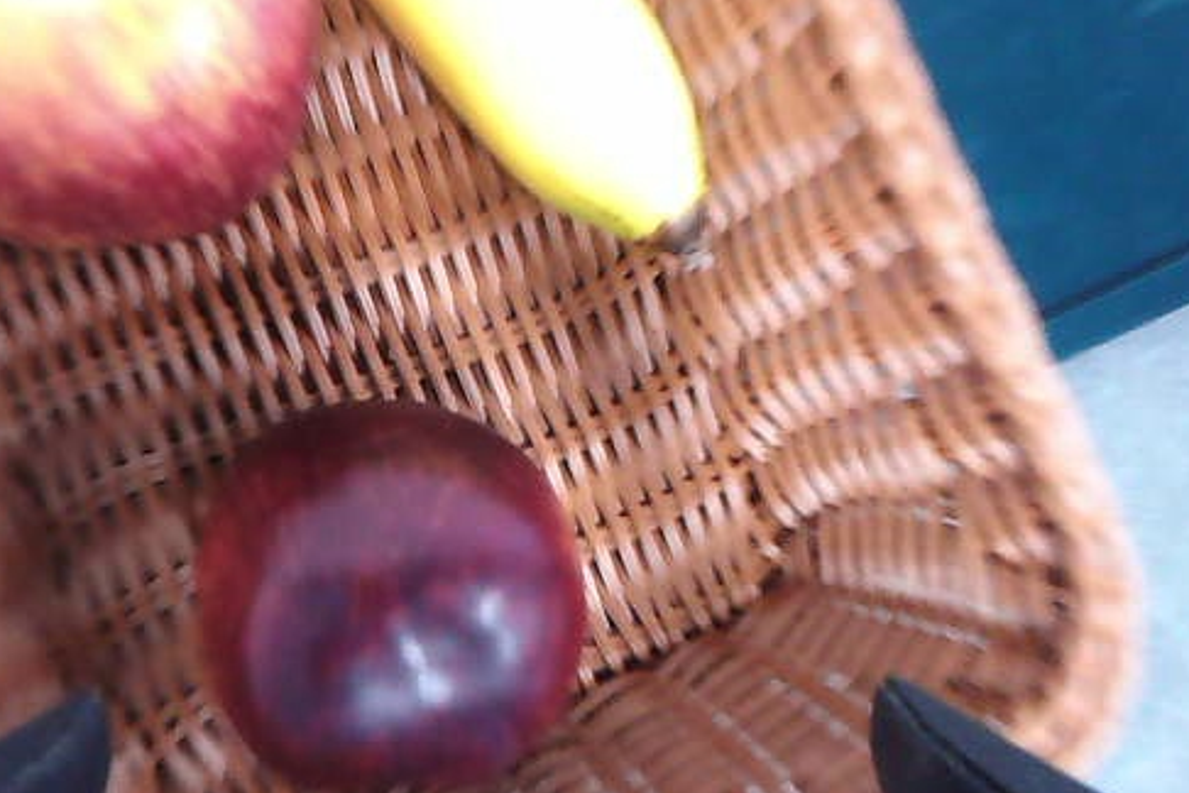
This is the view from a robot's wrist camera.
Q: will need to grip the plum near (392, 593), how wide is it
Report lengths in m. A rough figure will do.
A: Looks like 0.06 m.
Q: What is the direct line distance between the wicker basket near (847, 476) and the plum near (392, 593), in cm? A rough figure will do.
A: The distance is about 10 cm.
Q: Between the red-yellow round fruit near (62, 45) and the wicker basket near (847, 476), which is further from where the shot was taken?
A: It's the wicker basket.
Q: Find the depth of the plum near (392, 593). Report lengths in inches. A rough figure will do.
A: Roughly 6 in.
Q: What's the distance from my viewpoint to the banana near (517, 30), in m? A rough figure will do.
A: I'd say 0.18 m.
